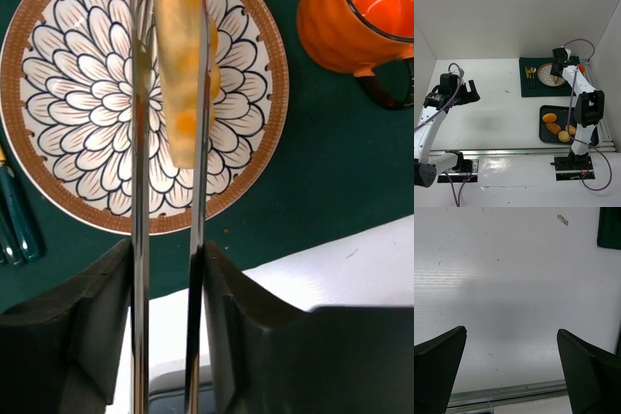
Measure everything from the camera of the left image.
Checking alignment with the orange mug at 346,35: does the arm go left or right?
Right
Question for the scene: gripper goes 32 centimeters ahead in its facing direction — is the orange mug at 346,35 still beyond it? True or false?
False
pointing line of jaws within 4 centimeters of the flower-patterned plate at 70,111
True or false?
False
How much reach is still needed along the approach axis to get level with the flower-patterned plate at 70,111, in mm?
142 millimeters
